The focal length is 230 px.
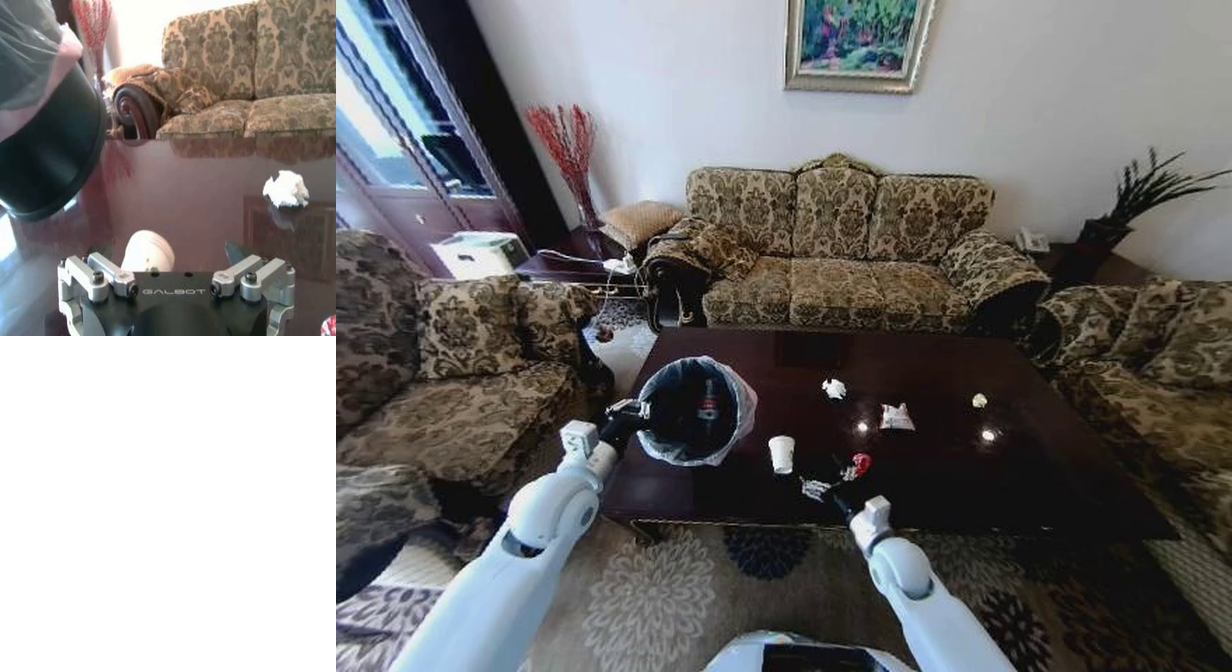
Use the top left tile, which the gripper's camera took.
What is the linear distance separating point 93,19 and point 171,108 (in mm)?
1443

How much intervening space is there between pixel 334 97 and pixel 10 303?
1.73 m

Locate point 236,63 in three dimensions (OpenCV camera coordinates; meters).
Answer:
(0.531, -0.608, 1.809)

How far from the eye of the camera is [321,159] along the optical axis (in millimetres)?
697

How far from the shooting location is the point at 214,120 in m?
1.41

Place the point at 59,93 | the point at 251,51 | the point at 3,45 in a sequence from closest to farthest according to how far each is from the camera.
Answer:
the point at 3,45
the point at 59,93
the point at 251,51

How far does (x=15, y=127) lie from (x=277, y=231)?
1.557 ft

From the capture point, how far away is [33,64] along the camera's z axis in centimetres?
26.5

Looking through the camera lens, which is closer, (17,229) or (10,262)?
(10,262)

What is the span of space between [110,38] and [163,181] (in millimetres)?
2247

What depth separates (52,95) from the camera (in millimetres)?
286

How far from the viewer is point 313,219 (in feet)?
1.60

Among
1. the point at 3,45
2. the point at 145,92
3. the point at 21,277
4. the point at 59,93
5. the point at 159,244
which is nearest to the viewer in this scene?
the point at 3,45

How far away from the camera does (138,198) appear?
2.179 feet

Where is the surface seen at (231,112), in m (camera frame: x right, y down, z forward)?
(0.396, -0.261, 1.451)

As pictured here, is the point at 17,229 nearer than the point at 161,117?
Yes

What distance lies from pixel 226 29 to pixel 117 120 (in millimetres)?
1001

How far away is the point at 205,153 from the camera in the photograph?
2.880 ft

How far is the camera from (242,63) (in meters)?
1.80

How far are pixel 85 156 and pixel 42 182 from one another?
0.217 ft

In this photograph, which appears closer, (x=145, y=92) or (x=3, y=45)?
(x=3, y=45)

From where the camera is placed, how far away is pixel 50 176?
1.031 ft

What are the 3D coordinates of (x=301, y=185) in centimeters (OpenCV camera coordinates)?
(29.5, 2.8, 51.5)
